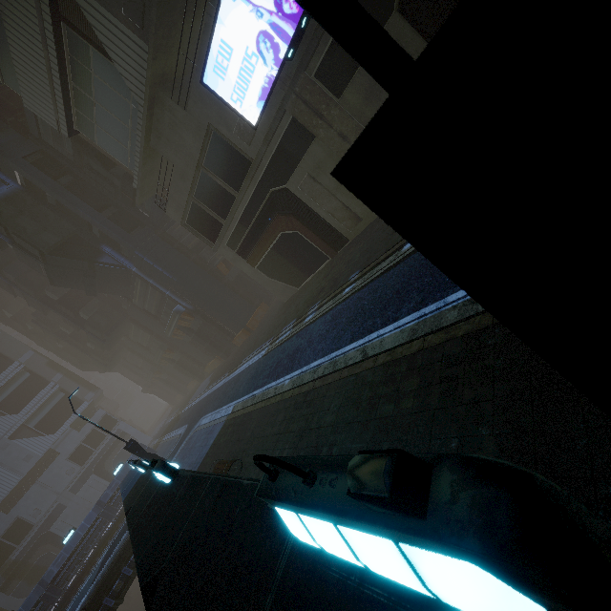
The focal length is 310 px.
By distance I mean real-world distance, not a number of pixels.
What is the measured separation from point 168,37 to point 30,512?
6065 cm

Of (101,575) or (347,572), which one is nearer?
(347,572)

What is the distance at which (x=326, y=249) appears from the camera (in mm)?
17375

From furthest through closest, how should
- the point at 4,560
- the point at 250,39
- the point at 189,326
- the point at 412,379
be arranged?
the point at 4,560, the point at 189,326, the point at 250,39, the point at 412,379

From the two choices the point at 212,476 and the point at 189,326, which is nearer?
the point at 212,476

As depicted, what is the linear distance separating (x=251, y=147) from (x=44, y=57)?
12.0 meters

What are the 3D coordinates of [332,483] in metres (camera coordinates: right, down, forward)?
(0.09, 0.59, 1.02)

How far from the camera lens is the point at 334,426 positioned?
20.0 ft

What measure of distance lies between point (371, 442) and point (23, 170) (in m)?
32.6

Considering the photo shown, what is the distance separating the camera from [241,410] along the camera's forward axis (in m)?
13.1

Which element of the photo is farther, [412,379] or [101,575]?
[101,575]

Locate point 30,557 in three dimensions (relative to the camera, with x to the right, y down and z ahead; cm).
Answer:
(-3761, 3435, 4172)

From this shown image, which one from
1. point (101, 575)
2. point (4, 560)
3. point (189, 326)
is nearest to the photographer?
point (101, 575)

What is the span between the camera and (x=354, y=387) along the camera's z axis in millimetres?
6402

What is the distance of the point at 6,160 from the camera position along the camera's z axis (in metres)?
23.9

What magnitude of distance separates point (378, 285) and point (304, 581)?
26.3ft

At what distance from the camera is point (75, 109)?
18109 mm

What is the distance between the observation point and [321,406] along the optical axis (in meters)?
7.14

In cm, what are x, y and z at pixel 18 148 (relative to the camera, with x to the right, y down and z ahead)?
(-2290, -1254, 2439)

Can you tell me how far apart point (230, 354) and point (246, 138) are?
2239cm

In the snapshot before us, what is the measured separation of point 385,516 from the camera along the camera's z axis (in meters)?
0.77

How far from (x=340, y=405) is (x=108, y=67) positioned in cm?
1980

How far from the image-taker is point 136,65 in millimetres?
14070
